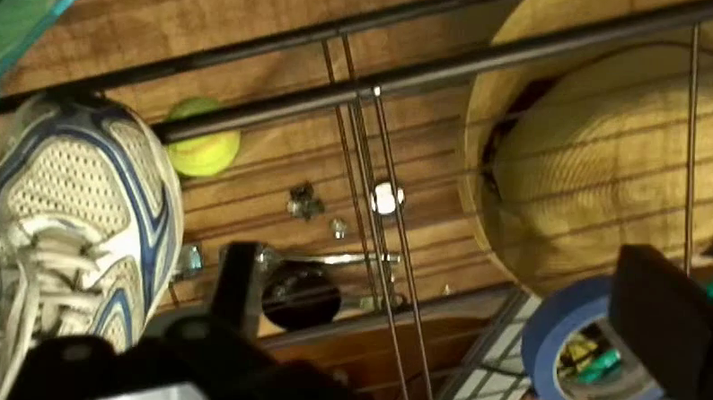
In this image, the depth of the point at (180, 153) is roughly 49.8 cm.
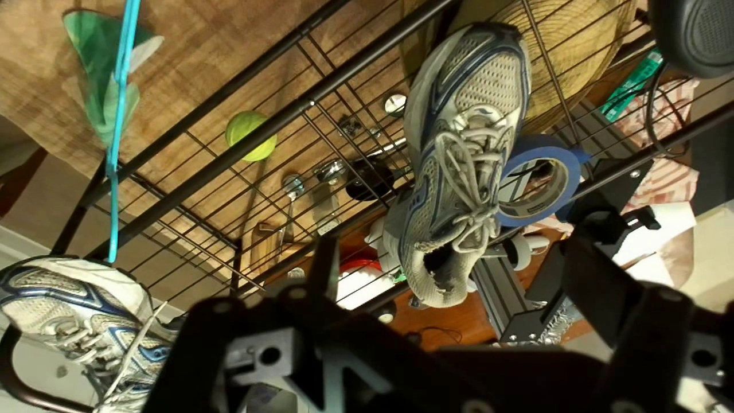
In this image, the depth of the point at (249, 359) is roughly 11.1 cm.
